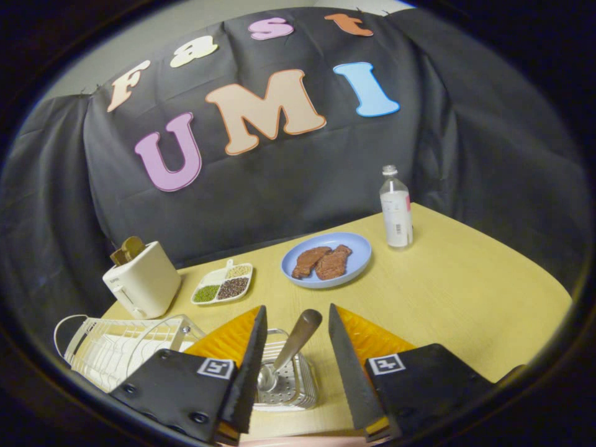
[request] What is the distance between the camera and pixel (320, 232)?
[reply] 61.8 centimeters
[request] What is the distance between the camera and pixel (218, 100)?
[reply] 56.8 centimeters
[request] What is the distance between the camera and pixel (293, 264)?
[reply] 45.9 centimeters
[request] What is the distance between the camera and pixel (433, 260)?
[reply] 32.3 centimeters
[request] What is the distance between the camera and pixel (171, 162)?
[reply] 64.8 centimeters
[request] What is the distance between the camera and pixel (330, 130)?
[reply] 60.7 centimeters
